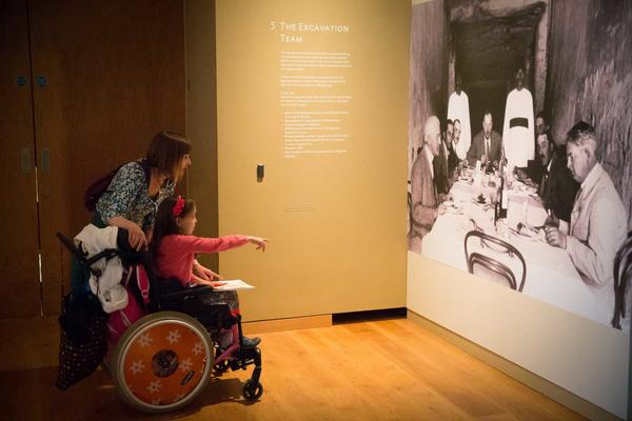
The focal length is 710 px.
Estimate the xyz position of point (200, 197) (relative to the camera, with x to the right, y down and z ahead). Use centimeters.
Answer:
(-85, -10, 523)

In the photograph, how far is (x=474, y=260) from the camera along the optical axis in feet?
14.9

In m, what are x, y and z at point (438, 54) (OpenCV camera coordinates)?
(0.84, -1.07, 4.88)

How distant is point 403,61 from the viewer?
5.27 meters

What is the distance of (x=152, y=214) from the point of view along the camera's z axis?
3.98 meters

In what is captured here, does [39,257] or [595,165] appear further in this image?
[39,257]

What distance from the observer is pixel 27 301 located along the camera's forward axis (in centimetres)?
545

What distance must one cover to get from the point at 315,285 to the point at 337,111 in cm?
129

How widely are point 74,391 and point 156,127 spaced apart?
2.26 metres

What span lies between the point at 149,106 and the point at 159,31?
588mm

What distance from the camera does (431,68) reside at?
4984mm

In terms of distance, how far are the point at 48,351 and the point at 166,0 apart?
107 inches

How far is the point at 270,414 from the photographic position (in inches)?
147

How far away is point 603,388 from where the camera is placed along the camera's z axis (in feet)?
11.6

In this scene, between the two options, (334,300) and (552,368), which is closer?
(552,368)

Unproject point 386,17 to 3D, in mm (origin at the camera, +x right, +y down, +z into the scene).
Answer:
(508, -1401, 5156)

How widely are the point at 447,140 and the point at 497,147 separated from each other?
24.5 inches

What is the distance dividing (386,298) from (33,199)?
9.09 feet

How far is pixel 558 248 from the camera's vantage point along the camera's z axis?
376 centimetres

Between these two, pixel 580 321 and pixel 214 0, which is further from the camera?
pixel 214 0

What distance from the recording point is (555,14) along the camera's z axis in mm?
3695

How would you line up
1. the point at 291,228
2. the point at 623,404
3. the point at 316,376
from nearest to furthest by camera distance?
the point at 623,404
the point at 316,376
the point at 291,228

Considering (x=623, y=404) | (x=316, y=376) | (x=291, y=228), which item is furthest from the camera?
(x=291, y=228)
